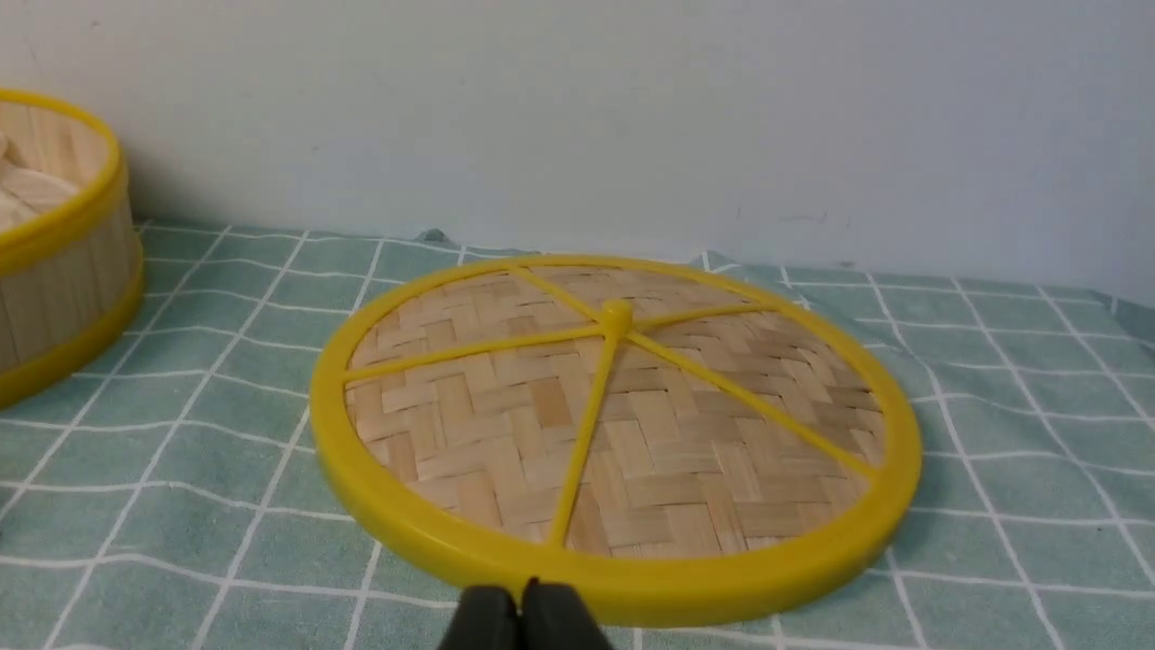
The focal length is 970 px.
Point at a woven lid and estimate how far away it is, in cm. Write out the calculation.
Pixel: (698, 455)
Edge pixels: (346, 390), (884, 433)
Span in the image = sqrt((884 - 346)^2 + (433 - 390)^2) = 540 px
Actual span: about 22.4 cm
Distance = focal length * actual span / span in the image = 970 * 22.4 / 540 = 40.2 cm
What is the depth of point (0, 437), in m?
0.407
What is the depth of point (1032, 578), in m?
0.362
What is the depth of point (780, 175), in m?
0.545
